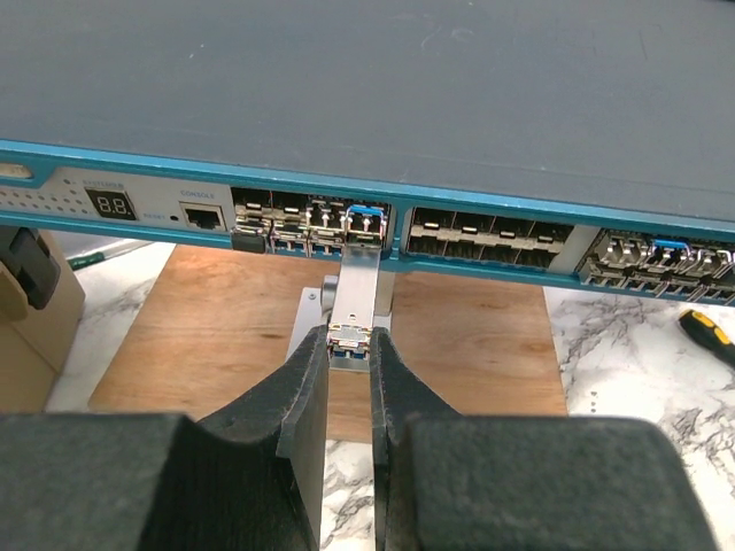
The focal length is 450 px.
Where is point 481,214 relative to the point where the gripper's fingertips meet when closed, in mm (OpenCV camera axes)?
(45, -42, 6)

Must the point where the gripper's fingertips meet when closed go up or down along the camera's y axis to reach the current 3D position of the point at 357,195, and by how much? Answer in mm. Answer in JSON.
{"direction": "up", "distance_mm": 48}

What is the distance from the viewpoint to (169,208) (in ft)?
0.569

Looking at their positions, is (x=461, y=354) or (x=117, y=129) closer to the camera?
(x=117, y=129)

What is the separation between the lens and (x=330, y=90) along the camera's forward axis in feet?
0.619

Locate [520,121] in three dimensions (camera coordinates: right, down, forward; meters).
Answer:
(0.061, -0.066, 0.184)

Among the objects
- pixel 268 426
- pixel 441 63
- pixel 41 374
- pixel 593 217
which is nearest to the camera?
pixel 268 426

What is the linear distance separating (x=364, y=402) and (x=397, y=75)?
0.298 metres

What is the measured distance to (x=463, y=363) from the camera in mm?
447

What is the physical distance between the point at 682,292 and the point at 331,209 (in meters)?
0.140

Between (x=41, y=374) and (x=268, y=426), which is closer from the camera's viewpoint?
(x=268, y=426)

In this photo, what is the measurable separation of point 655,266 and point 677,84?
0.111 metres

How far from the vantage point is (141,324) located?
0.467 meters

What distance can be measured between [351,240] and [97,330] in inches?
16.82

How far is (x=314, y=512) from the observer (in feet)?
0.321

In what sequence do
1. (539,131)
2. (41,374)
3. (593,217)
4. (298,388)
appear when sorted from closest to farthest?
(298,388) → (593,217) → (539,131) → (41,374)

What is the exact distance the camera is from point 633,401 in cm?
43.8

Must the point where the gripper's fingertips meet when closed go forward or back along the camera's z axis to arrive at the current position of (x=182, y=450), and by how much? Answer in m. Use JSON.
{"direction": "back", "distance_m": 0.110}

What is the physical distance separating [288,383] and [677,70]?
0.805 feet

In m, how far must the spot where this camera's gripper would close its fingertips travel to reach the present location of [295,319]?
0.337

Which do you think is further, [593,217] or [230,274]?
[230,274]

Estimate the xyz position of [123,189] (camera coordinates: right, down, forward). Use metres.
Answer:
(-0.093, -0.034, 0.168)

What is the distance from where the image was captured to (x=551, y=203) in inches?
6.02

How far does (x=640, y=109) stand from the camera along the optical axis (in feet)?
0.642

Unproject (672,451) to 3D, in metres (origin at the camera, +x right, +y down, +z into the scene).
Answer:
(0.023, 0.013, 0.034)

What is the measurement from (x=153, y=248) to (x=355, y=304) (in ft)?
1.625

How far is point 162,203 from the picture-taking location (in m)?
0.171
